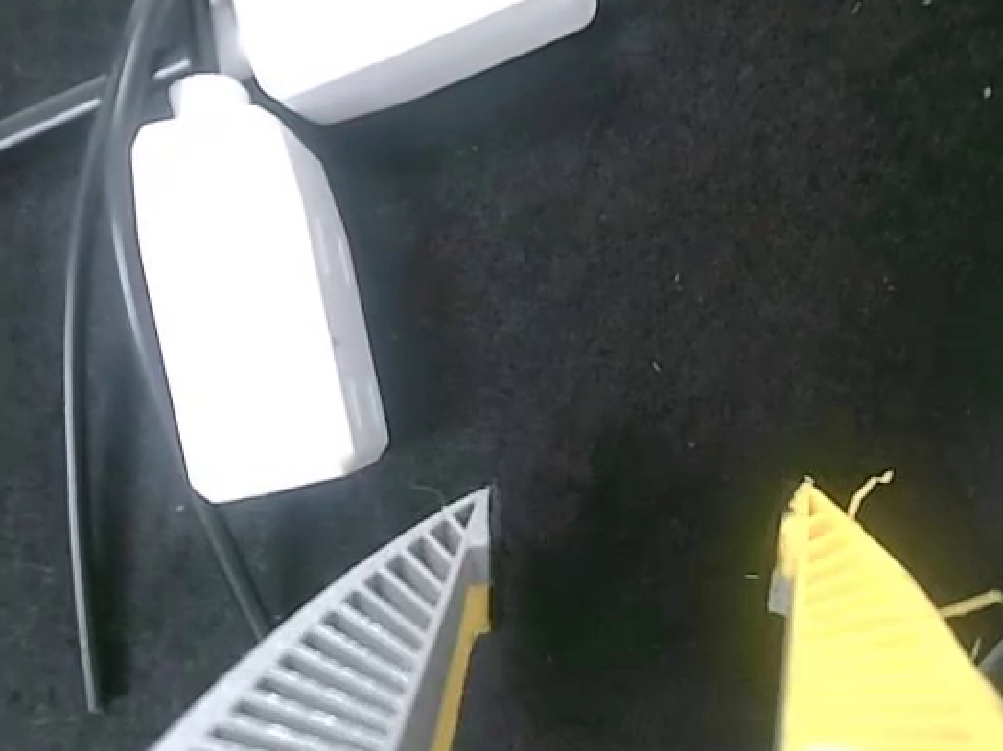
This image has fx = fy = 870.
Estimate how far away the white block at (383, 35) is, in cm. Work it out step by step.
Actual size ≈ 4.6 cm
Opposite edges: (238, 35), (568, 35)
Apparent size = 568 − 238 = 330 px
Distance = focal length × actual size ÷ apparent size = 870 × 4.6 ÷ 330 = 12.1 cm
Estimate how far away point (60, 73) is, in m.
0.140
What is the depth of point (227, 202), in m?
0.111
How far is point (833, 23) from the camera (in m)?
0.141
